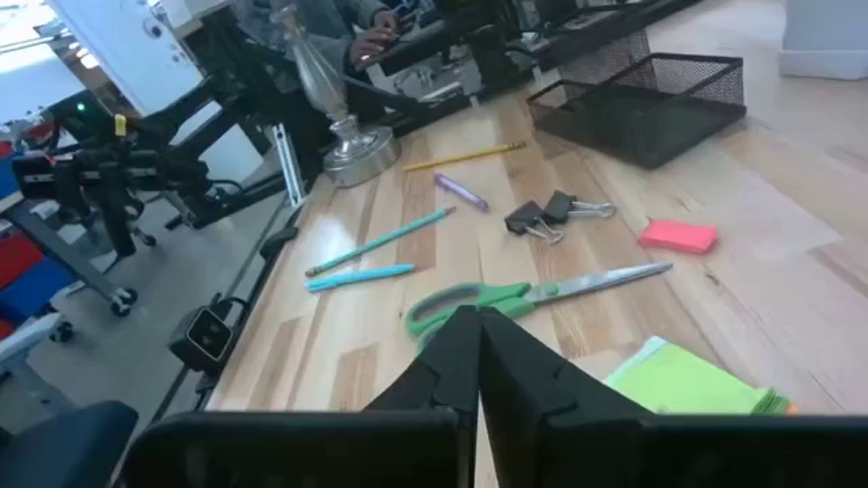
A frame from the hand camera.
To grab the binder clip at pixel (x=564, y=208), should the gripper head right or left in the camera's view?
Right.
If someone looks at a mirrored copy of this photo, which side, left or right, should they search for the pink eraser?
Left.
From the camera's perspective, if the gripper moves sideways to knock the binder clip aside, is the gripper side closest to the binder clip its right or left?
Right.
